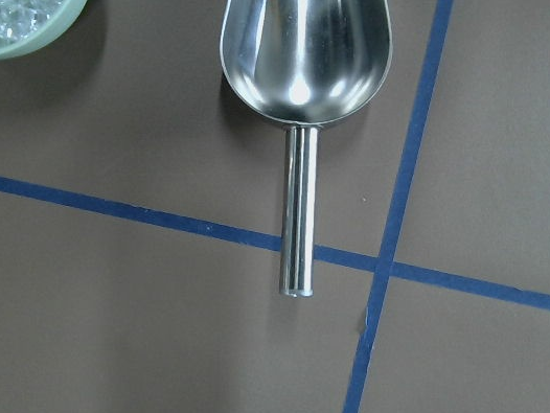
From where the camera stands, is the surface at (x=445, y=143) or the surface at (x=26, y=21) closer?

the surface at (x=26, y=21)

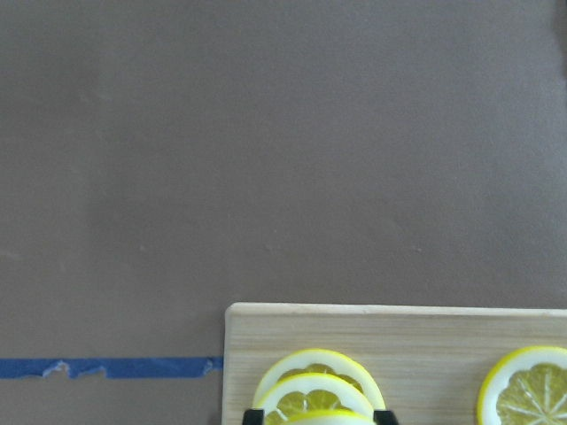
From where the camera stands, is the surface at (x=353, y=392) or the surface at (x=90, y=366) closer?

the surface at (x=353, y=392)

